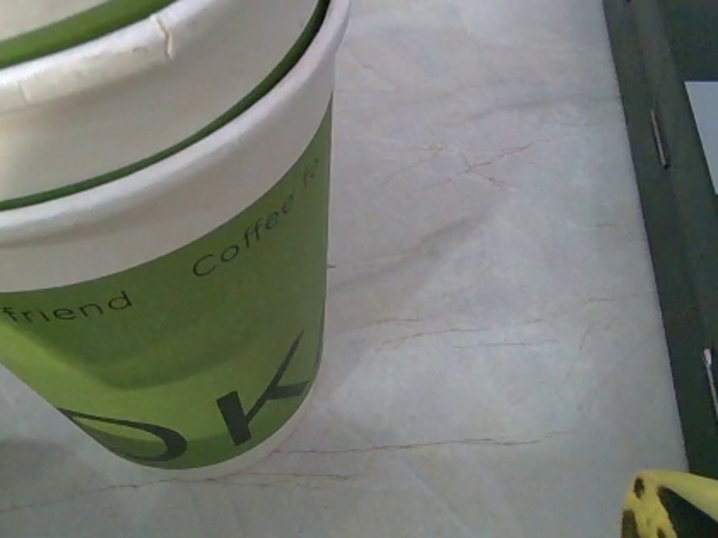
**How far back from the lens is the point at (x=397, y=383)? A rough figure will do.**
18cm, roughly.

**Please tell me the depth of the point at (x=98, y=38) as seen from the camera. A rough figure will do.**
6cm, roughly.

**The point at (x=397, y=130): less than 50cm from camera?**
yes

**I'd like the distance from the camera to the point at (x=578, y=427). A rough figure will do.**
It's 17cm away.

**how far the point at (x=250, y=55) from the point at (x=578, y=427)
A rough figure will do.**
It comes to 13cm.

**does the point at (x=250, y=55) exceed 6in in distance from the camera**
no

